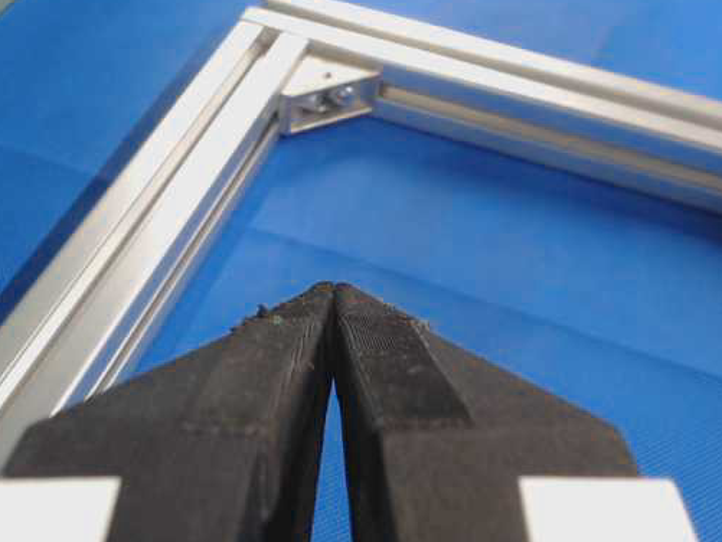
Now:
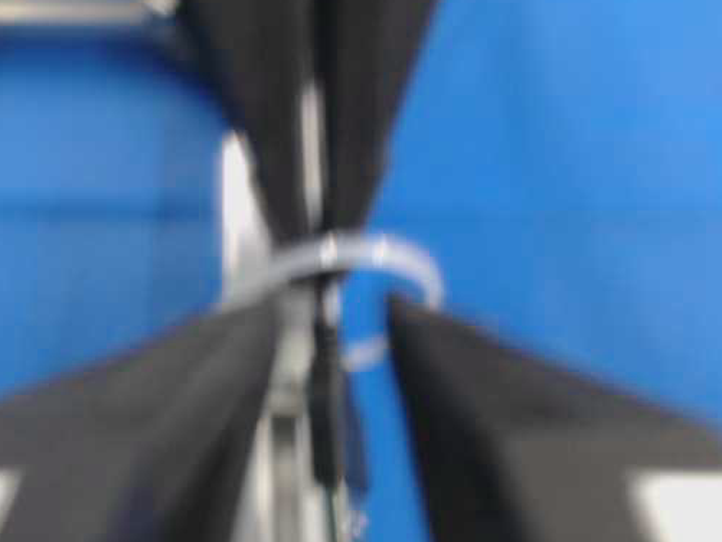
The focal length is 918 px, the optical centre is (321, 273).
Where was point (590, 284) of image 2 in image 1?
out of view
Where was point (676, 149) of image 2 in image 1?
out of view
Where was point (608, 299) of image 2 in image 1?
out of view
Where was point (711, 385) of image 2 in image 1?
out of view
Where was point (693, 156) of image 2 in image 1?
out of view
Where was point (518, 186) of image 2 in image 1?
out of view
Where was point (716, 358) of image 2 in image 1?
out of view
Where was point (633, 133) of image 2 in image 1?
out of view
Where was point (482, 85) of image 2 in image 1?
out of view
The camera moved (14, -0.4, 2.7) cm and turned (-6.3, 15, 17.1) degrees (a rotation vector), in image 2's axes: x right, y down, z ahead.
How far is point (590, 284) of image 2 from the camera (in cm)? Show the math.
Match in image 1: out of view, so can't triangulate
Depth by eye ≈ 28.4 cm
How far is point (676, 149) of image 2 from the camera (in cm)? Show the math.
Match in image 1: out of view, so can't triangulate
Depth by eye ≈ 32.3 cm
